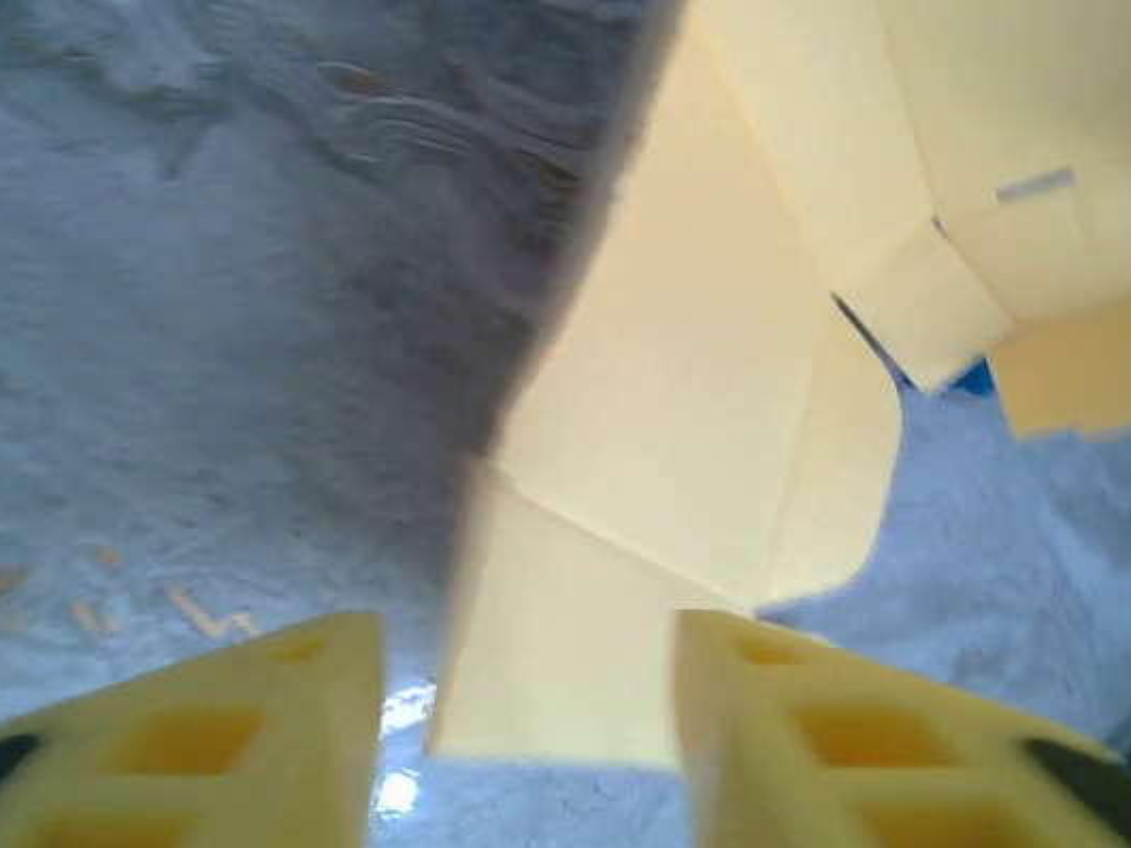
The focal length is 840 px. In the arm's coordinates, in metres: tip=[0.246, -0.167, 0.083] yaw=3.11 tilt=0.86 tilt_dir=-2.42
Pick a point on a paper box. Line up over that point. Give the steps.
Paper box: pixel (904, 111)
Spot straight below the gripper: (265, 569)
Offset right in the picture ≈ 0.151 m
Offset up in the picture ≈ 0.107 m
Picture right, in the arm's axes = (cos(yaw), sin(yaw)) = (cos(3.11), sin(3.11)) = (-1.000, 0.032)
Picture up, in the arm's axes = (-sin(yaw), cos(yaw)) = (-0.032, -1.000)
Move = offset right * picture right + offset up * picture up = 0.151 * (-1.000, 0.032) + 0.107 * (-0.032, -1.000) = (-0.154, -0.102) m
New position = tip + move = (0.246, -0.167) + (-0.154, -0.102) = (0.092, -0.269) m
Distance to move = sqrt((-0.154)^2 + (-0.102)^2) = 0.185 m
Lined up to begin with (within 0.02 m)? 0.185 >= 0.02, so no
